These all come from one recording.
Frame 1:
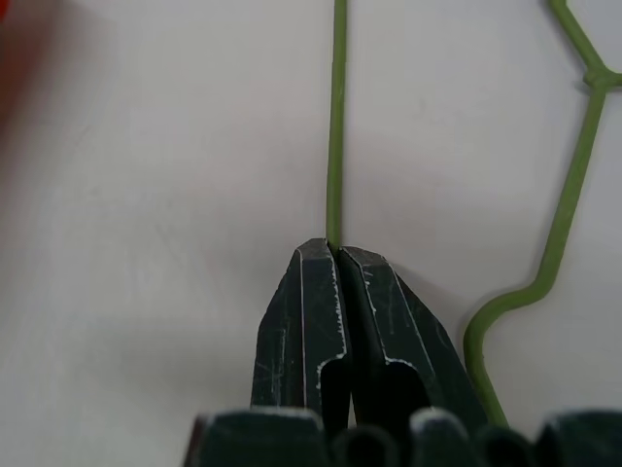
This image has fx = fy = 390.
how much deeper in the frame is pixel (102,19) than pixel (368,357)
6.7 centimeters

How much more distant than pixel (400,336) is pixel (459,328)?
3.3 centimeters

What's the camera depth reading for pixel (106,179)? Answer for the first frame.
11.4 centimeters

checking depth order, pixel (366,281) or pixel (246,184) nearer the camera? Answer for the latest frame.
pixel (366,281)

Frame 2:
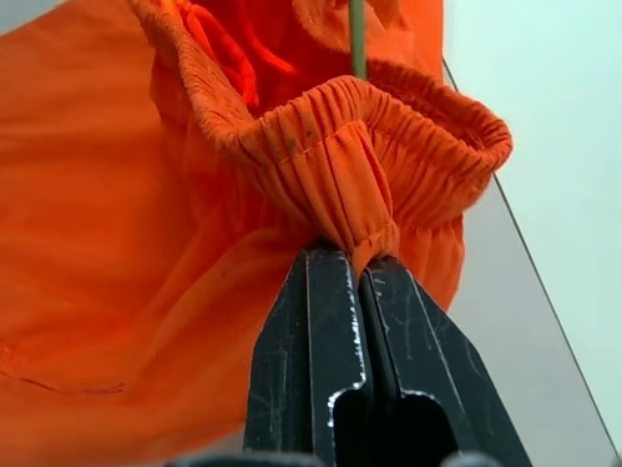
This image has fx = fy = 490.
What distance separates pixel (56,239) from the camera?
21.0 centimeters

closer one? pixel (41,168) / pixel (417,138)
pixel (417,138)

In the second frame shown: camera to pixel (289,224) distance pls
10.1 centimeters

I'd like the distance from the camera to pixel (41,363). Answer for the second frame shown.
19.1 centimeters

